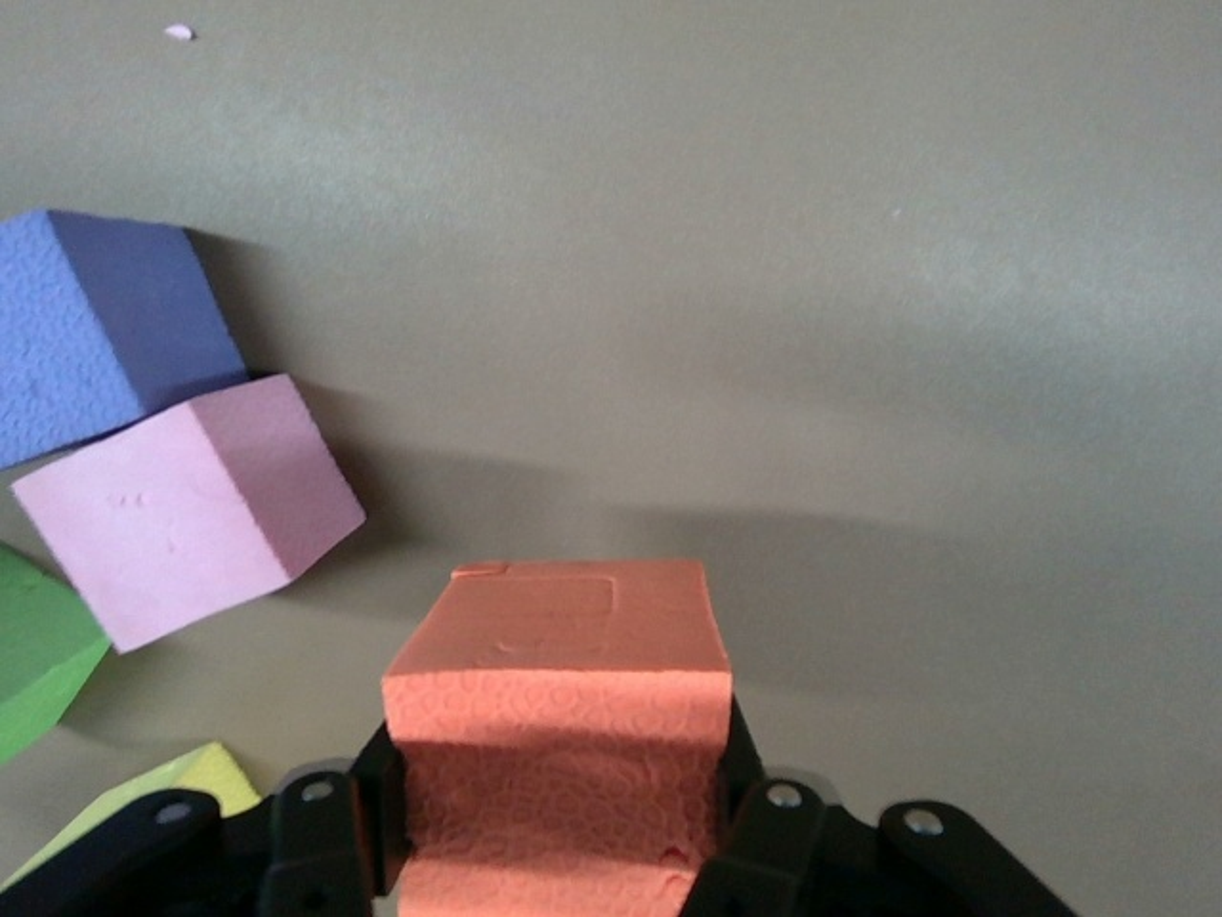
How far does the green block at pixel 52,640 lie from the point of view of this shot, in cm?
The depth is 26.7 cm.
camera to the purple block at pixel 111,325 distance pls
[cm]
20.3 cm.
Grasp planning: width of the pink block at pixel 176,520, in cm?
Approximately 5.8 cm.
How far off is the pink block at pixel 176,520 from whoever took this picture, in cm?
Around 21.3 cm.
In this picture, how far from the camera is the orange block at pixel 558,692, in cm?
Close to 12.5 cm.
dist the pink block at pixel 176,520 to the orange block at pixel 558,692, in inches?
I get 5.8 in.
